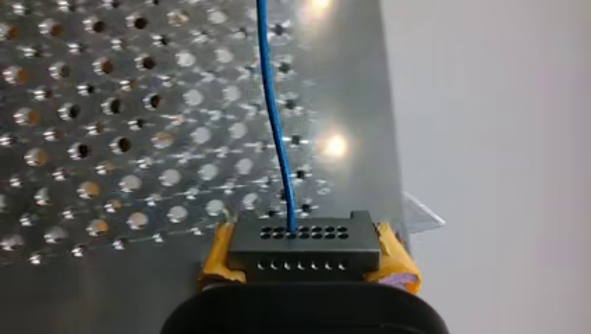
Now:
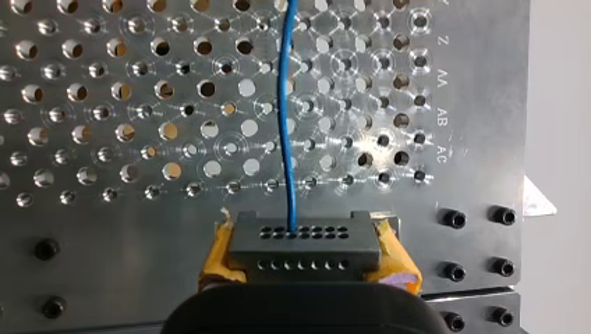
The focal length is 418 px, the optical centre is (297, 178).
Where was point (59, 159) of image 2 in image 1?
out of view
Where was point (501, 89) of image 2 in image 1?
[371, 121]
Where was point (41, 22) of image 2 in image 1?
out of view
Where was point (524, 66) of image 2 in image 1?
[390, 98]
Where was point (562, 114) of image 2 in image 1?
[435, 135]
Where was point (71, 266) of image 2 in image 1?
out of view
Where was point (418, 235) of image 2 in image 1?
hidden
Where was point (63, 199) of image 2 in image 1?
out of view
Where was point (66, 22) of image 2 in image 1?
out of view
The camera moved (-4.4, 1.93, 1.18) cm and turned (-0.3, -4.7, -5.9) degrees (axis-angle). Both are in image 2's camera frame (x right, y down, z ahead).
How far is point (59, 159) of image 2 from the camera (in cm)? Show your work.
Same point in image 1: out of view, so can't triangulate
Depth ≈ 20.3 cm
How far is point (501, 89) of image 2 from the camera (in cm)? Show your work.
Same point in image 1: (371, 121)
Lens distortion: small
With the camera's turn undone = (371, 121) rotated by (0.3, 4.7, 5.9) degrees = (413, 128)
Disparity in x = 413 - 501 = -88 px
Pixels from centre = 413 - 297 = 116 px
Depth = (focal length × move right - pixels from centre × move ahead) / disparity = (418 × (-4.4) - 116 × 1.18) / (-88) = (-1839.2 - 136.88) / (-88) = -1976.08 / (-88) = 22.5 cm
